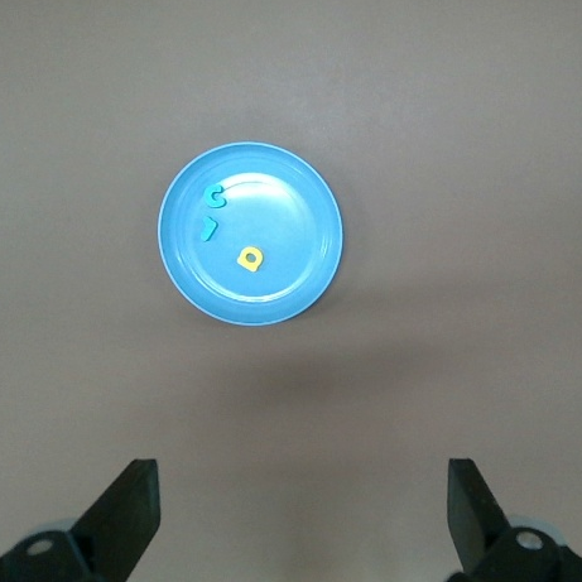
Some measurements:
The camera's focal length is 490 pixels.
What direction, left or right, puts the gripper in line with the blue plate near (297,235)? Format: JSON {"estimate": "left"}
Along the approach vector, what's the offset from the TCP to the blue plate near (297,235) (inches)? Format: JSON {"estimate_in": 15.4}
